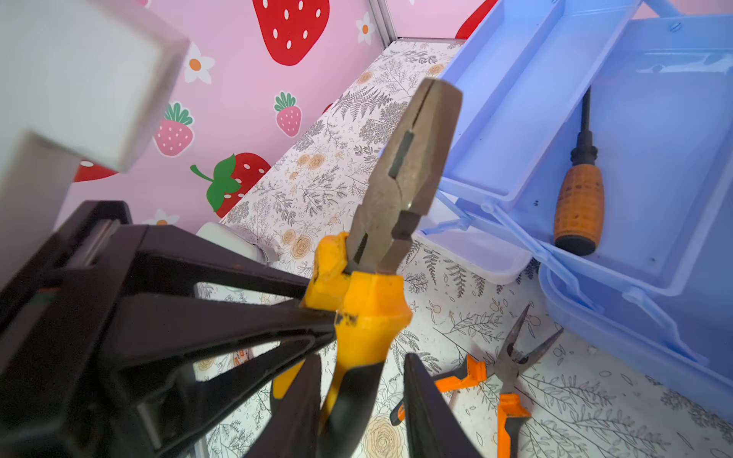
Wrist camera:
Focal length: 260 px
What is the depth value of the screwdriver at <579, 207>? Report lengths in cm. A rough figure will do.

Depth: 17 cm.

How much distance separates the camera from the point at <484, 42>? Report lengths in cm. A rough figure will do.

Around 29 cm.

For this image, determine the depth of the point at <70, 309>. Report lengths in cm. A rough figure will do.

Close to 7 cm.

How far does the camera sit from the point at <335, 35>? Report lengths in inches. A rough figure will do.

Approximately 24 in.

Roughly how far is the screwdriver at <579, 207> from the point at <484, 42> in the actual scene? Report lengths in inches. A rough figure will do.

Roughly 8 in in a straight line.

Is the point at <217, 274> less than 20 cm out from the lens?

yes

